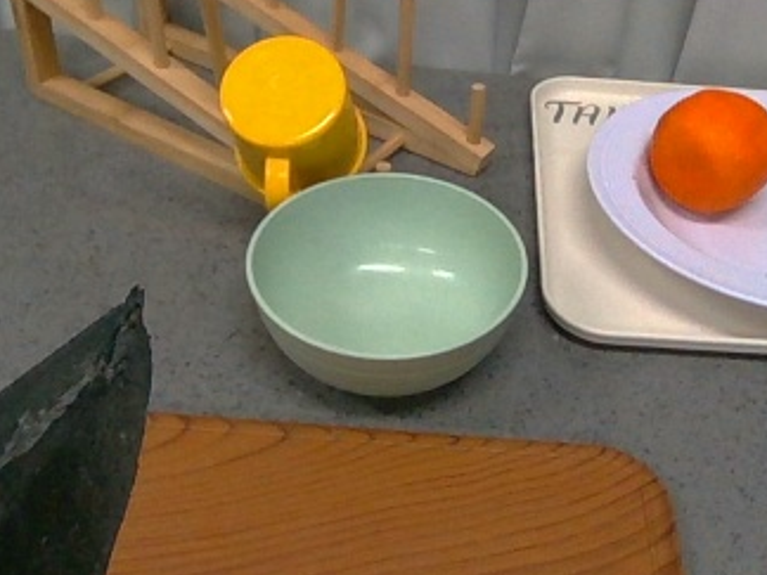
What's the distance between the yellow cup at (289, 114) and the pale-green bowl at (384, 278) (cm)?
About 10.4 cm.

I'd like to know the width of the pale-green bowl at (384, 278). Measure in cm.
About 13.4 cm.

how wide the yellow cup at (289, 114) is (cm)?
Just about 6.5 cm.

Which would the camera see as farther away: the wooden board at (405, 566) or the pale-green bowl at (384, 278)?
The pale-green bowl is further away.

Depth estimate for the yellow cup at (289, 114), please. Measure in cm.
Its depth is about 49.6 cm.

